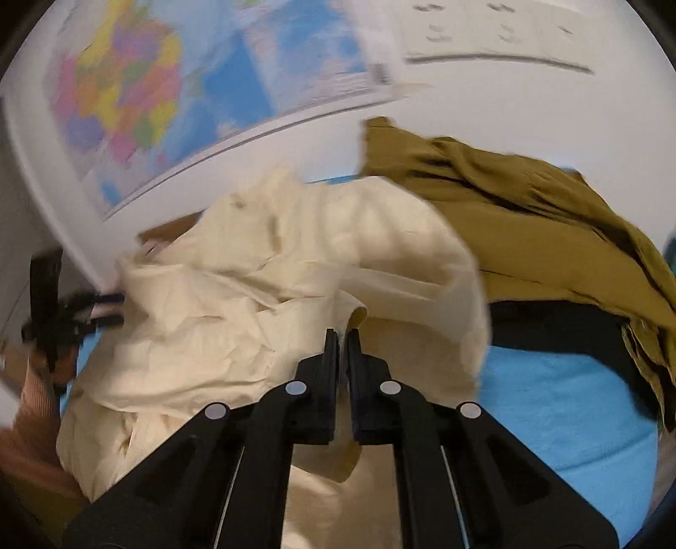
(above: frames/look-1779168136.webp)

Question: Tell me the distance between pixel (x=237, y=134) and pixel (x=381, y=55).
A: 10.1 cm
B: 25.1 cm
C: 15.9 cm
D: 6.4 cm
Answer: B: 25.1 cm

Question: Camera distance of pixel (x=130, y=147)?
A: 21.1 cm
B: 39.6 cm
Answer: B: 39.6 cm

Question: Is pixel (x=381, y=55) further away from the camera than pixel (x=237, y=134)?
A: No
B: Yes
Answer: A: No

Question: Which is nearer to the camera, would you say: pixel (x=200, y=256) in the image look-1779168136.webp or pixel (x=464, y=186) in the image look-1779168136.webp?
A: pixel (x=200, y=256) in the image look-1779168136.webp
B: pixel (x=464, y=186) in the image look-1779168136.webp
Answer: B: pixel (x=464, y=186) in the image look-1779168136.webp

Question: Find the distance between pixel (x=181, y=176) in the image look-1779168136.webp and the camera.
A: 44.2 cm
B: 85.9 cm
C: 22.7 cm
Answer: A: 44.2 cm

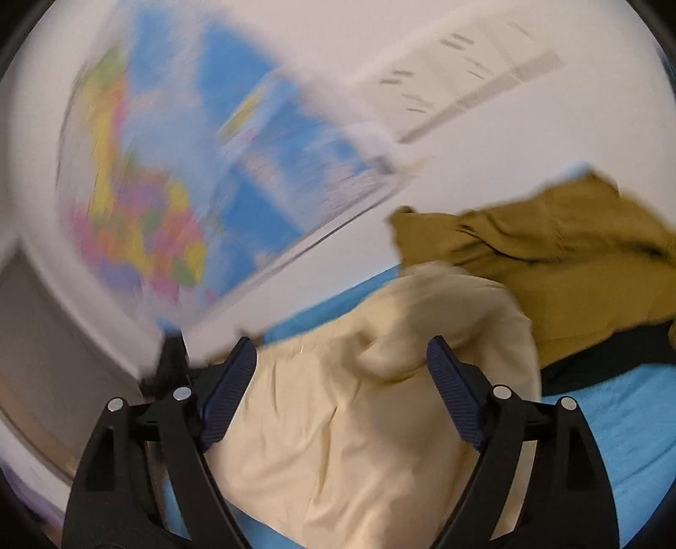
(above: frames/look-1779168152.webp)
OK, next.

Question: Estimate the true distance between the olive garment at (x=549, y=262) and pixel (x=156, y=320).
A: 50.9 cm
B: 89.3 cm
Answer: B: 89.3 cm

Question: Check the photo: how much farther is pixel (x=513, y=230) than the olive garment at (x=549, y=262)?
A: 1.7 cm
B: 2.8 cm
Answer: B: 2.8 cm

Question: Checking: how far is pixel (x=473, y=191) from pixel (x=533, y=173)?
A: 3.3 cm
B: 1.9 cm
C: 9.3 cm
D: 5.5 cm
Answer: C: 9.3 cm

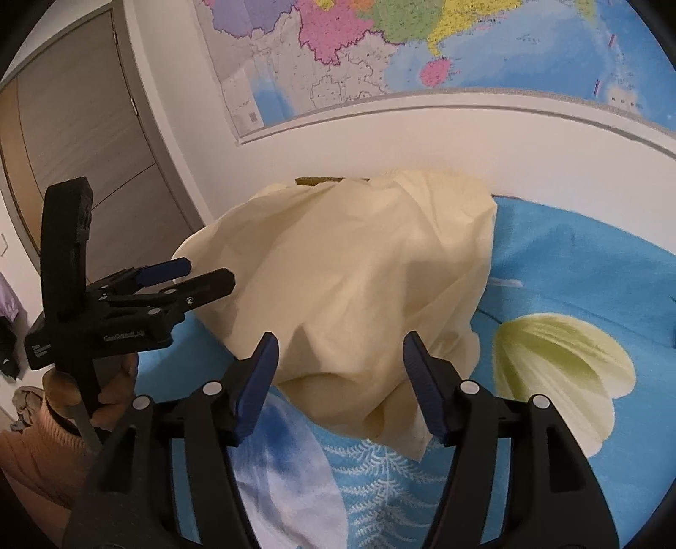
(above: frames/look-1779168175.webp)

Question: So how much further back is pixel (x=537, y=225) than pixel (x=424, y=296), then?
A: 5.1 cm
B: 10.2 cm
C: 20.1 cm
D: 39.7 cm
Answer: A: 5.1 cm

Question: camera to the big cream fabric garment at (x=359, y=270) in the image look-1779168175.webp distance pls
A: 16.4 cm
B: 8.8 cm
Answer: A: 16.4 cm

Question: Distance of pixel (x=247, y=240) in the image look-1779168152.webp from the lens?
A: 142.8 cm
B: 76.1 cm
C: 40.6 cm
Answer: C: 40.6 cm

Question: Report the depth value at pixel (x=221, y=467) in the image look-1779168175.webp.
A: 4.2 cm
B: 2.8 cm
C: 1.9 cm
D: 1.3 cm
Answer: A: 4.2 cm

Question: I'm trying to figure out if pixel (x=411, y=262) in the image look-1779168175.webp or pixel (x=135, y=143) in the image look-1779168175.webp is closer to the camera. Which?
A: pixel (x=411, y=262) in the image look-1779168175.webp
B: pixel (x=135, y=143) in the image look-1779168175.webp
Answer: A: pixel (x=411, y=262) in the image look-1779168175.webp

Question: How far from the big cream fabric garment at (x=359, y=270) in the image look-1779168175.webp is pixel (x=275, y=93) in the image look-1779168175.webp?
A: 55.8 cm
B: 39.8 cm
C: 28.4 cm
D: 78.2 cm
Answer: B: 39.8 cm

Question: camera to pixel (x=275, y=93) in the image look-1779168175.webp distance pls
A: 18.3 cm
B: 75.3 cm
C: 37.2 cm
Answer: C: 37.2 cm

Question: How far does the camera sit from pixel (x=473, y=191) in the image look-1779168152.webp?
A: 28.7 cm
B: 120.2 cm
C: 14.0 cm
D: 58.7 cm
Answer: A: 28.7 cm

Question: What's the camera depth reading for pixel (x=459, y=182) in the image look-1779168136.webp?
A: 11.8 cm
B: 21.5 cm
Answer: B: 21.5 cm

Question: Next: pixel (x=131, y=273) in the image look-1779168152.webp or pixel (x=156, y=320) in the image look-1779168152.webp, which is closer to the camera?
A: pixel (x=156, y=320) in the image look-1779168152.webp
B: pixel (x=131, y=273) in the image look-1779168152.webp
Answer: B: pixel (x=131, y=273) in the image look-1779168152.webp

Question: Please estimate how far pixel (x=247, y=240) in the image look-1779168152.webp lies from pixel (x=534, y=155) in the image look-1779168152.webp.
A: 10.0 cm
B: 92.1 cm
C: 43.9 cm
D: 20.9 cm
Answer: C: 43.9 cm

